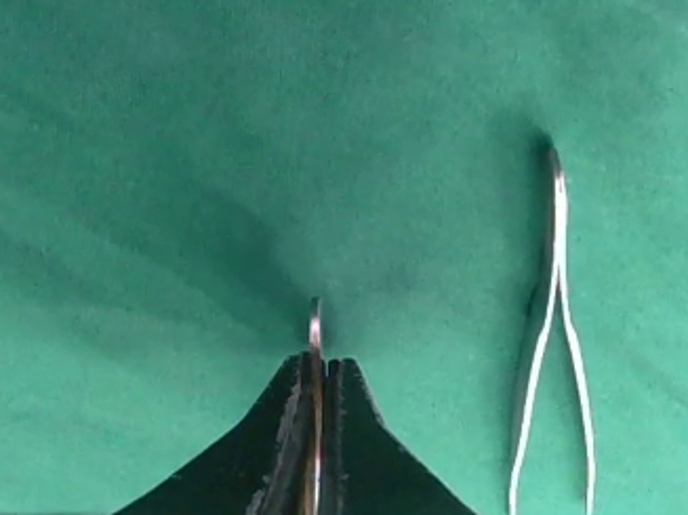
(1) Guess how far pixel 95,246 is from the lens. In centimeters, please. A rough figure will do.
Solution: 13cm.
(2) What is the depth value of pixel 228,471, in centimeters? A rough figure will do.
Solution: 9cm.
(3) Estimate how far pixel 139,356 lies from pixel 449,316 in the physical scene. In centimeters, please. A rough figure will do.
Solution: 6cm.
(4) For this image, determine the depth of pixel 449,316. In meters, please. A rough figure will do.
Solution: 0.15m.
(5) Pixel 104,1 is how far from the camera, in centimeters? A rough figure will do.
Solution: 10cm.
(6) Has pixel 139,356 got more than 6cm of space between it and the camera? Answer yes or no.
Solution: Yes.
